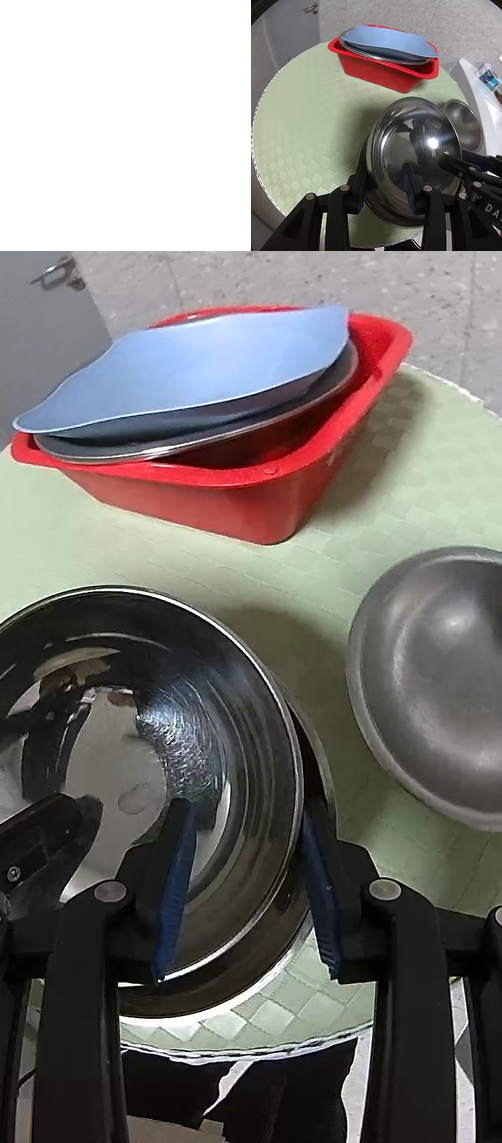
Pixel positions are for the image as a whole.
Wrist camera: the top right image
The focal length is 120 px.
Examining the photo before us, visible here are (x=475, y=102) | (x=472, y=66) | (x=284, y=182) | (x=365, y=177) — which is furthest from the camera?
(x=472, y=66)

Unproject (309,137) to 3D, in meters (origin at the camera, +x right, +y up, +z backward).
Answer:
(-0.147, -0.025, -0.242)

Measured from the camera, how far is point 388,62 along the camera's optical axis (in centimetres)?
23.3

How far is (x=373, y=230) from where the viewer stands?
0.592 ft

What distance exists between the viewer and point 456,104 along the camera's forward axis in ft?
1.003

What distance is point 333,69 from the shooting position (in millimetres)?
329

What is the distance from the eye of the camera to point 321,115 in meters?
0.267

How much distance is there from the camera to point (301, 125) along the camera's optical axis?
0.817ft

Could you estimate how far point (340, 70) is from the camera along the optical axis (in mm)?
330

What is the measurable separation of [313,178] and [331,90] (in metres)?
0.212

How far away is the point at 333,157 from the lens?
0.237 metres

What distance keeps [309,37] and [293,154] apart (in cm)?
102.0

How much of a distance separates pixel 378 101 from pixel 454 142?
205mm

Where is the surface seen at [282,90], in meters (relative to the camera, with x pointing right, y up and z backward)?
(-0.279, 0.106, -0.279)

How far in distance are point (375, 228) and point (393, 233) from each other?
4.0cm

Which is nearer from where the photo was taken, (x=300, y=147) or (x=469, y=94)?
(x=300, y=147)

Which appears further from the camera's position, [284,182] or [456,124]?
[456,124]

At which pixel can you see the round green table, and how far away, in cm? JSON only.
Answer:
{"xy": [307, 108], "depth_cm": 26.8}
